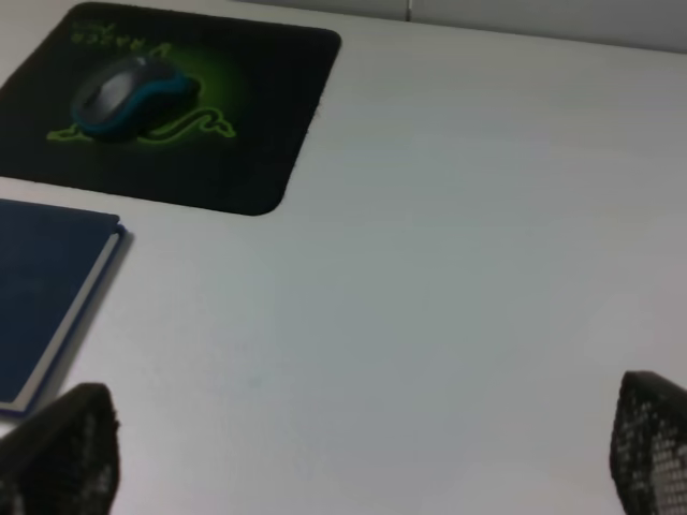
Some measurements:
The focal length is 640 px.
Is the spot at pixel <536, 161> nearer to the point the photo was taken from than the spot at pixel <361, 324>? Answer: No.
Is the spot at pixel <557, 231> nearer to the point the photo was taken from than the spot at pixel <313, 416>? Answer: No.
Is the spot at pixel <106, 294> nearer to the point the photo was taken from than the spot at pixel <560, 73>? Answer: Yes.
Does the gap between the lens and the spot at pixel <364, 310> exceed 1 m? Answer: No.
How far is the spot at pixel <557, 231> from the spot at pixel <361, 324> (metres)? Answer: 0.162 m.
